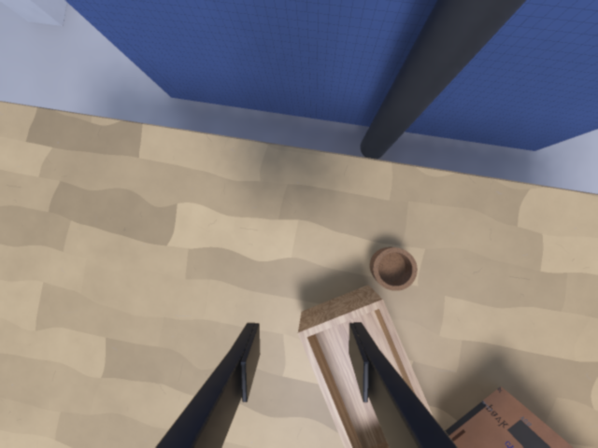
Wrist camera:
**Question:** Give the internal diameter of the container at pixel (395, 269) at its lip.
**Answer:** 0.030 metres.

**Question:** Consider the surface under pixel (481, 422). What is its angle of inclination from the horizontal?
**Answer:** 90°.

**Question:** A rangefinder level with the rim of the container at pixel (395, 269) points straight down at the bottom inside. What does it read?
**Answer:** 0.016 metres.

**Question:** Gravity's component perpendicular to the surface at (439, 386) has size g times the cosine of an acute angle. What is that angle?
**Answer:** 0°.

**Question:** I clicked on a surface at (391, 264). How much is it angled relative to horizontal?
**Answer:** 0°.

